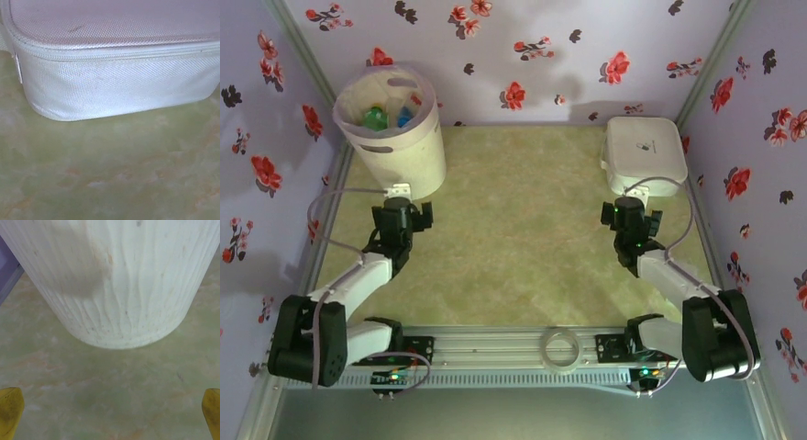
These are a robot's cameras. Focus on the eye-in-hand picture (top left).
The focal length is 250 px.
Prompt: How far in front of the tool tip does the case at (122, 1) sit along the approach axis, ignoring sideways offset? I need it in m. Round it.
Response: 0.17

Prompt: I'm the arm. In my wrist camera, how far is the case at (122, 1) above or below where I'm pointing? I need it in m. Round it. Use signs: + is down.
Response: -0.07

